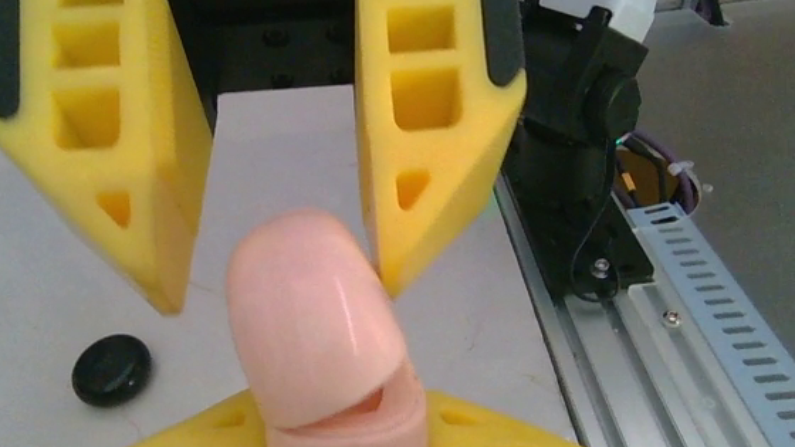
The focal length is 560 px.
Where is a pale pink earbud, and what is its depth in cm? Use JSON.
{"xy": [335, 389], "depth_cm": 5.9}
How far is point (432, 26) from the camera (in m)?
0.091
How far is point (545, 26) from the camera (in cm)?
33.9
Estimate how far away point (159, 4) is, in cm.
9.6
